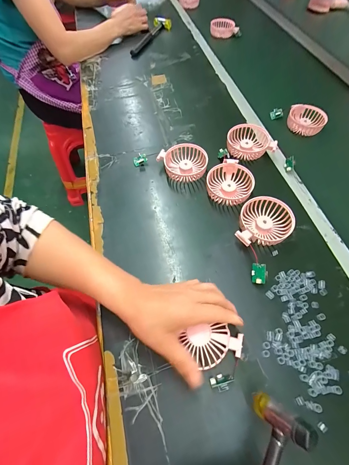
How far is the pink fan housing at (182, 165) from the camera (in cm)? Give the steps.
Edge pixels: (156, 159), (208, 159)
Physical span ≈ 11.1 cm
Span in pixels = 208 - 156 = 52 px
Focal length ≈ 230 px
Depth = focal length · physical span / span in pixels = 230 · 11.1 / 52 = 49.1 cm
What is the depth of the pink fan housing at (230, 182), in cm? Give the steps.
Edge pixels: (205, 182), (254, 182)
Physical span ≈ 9.8 cm
Span in pixels = 254 - 205 = 49 px
Depth = focal length · physical span / span in pixels = 230 · 9.8 / 49 = 46.0 cm
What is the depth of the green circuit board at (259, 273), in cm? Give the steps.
Edge pixels: (258, 263), (258, 284)
Physical span ≈ 3.4 cm
Span in pixels = 284 - 263 = 21 px
Depth = focal length · physical span / span in pixels = 230 · 3.4 / 21 = 37.2 cm
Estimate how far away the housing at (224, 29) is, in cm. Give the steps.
Edge pixels: (210, 28), (239, 28)
Physical span ≈ 10.9 cm
Span in pixels = 239 - 210 = 29 px
Depth = focal length · physical span / span in pixels = 230 · 10.9 / 29 = 86.4 cm
